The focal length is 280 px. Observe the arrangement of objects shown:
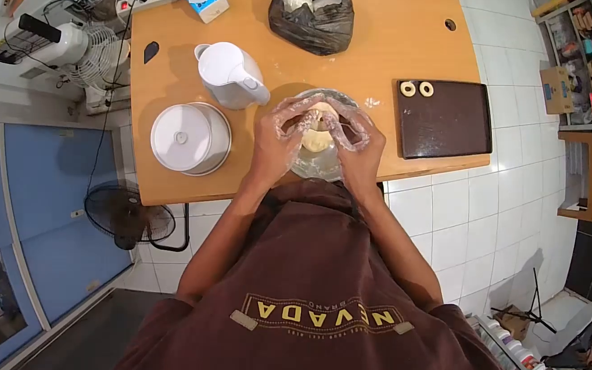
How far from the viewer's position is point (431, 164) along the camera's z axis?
0.781 meters

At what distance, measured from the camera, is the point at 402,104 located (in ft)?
2.515

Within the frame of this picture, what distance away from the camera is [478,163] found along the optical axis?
794 mm

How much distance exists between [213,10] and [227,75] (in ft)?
1.087

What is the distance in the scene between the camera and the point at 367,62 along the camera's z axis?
0.753 metres

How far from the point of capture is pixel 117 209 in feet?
3.843

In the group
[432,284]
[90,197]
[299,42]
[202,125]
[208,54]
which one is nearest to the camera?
[432,284]

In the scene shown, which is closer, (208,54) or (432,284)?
(432,284)

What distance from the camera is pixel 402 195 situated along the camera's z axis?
155.7cm

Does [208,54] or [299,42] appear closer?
[208,54]

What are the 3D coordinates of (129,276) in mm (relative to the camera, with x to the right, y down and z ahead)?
(-1043, 615, 1467)

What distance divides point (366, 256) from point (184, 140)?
19.82 inches

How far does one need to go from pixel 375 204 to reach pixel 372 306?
6.90 inches

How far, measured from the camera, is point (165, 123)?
2.060 feet

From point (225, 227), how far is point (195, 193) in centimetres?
43.4

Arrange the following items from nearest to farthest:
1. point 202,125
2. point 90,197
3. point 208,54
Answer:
point 208,54 → point 202,125 → point 90,197

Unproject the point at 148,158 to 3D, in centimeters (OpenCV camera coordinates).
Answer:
(-44.1, -7.3, 74.0)

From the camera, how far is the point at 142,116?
2.437 feet

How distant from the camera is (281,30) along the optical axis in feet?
2.298

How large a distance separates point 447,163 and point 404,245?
514 millimetres

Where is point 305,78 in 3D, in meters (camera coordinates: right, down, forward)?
(0.030, -0.310, 0.767)

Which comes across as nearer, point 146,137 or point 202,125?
point 202,125

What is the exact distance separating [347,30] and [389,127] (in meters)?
0.307
